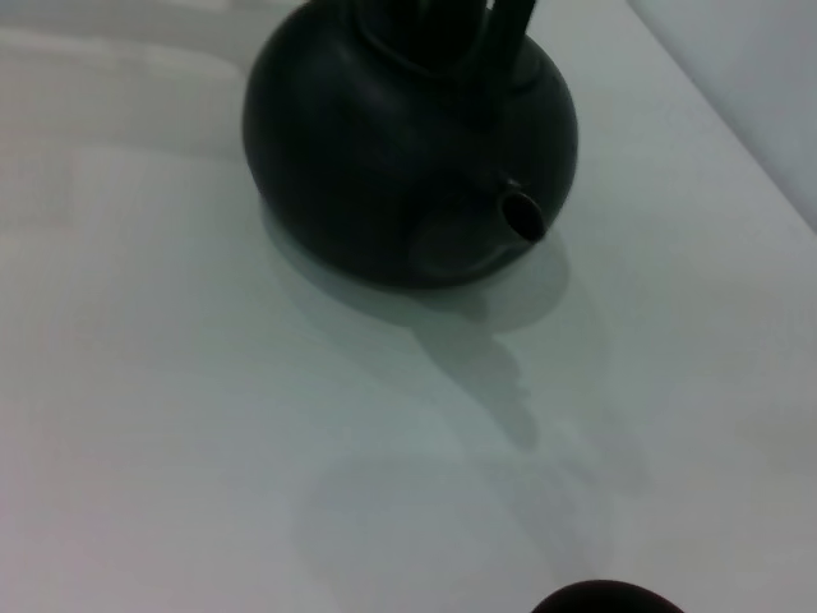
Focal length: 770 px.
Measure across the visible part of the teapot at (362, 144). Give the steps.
Physical size ≈ 12.0 cm
Endpoints: (244, 144), (577, 144)
Size in pixels = 577 - 244 = 333 px
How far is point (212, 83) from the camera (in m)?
0.377
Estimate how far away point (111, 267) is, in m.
0.278
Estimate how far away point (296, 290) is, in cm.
29.5
